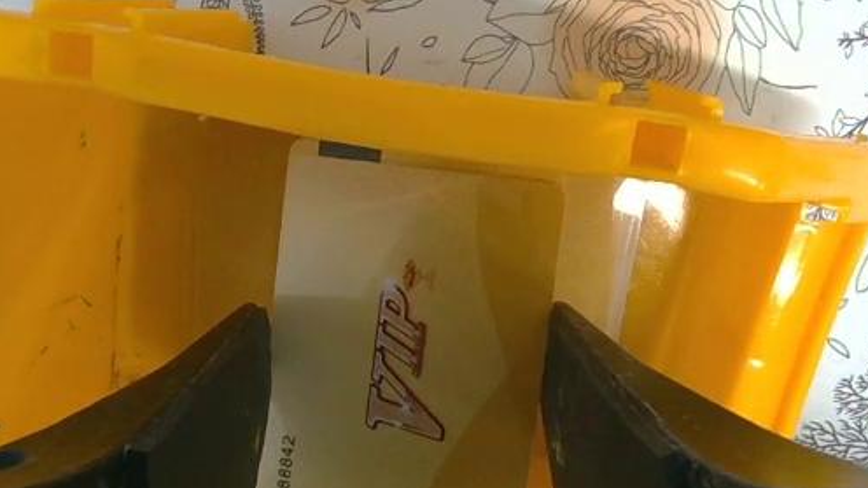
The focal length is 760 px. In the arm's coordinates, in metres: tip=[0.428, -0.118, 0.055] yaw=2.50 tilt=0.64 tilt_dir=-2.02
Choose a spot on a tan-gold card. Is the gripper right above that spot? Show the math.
Tan-gold card: at (415, 245)
Going straight down, the gripper lands at: (405, 321)
Error right in the image ≈ 0.002 m
Error up in the image ≈ 0.018 m
Image right, in the arm's axes = (cos(yaw), sin(yaw)) = (cos(2.50), sin(2.50)) = (-0.801, 0.598)
Image up, in the arm's axes = (-sin(yaw), cos(yaw)) = (-0.598, -0.801)
Move = error right × image right + error up × image up = 0.002 × (-0.801, 0.598) + 0.018 × (-0.598, -0.801) = (-0.012, -0.013) m
Target = tip + move = (0.428, -0.118) + (-0.012, -0.013) = (0.416, -0.131) m
Distance to move = √((-0.012)² + (-0.013)²) = 0.018 m
Lined up (within 0.02 m)? 0.018 < 0.02, so yes
